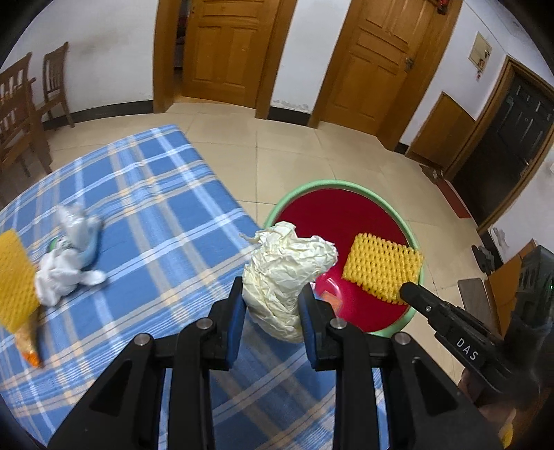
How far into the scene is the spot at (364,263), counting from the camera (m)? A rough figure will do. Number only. 0.20
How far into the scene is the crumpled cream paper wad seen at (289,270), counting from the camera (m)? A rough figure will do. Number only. 0.10
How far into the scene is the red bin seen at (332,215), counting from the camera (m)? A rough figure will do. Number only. 0.37
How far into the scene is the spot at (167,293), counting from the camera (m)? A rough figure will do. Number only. 0.16
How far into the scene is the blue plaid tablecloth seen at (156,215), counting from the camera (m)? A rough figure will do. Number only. 0.20
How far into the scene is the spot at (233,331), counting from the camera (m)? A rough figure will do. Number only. 0.08
